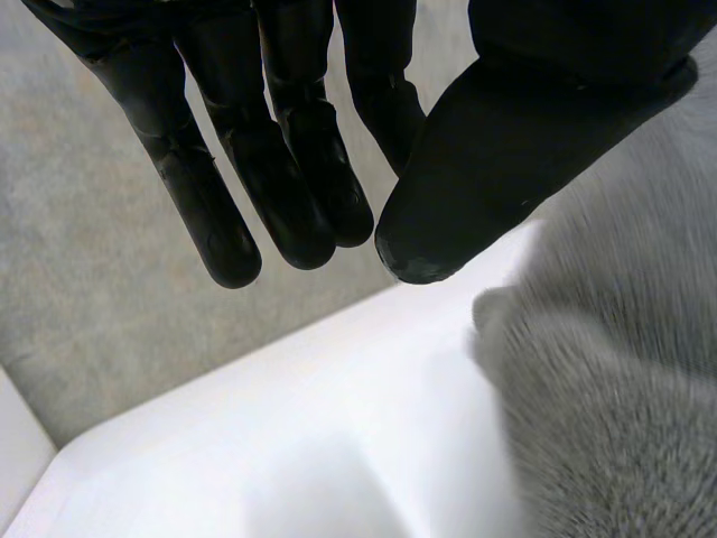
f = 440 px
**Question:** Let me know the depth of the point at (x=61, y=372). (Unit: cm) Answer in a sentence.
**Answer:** The point at (x=61, y=372) lies at roughly 62.3 centimetres from the camera.

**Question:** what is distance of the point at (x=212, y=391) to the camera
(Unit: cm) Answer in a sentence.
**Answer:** Relative to the camera, the point at (x=212, y=391) sits at a depth of 61.7 centimetres.

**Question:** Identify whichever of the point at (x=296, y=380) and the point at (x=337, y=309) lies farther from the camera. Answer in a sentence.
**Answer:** Depth comparison of the point at (x=296, y=380) and the point at (x=337, y=309): the farther is the point at (x=337, y=309).

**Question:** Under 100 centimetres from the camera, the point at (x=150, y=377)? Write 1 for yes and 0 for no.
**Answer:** 1

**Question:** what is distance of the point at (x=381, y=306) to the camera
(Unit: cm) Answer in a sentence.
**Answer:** From the viewpoint of this photo, the point at (x=381, y=306) is 69.5 centimetres away.

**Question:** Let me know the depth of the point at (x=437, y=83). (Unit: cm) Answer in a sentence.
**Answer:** The point at (x=437, y=83) appears at a camera distance of 72.8 centimetres.

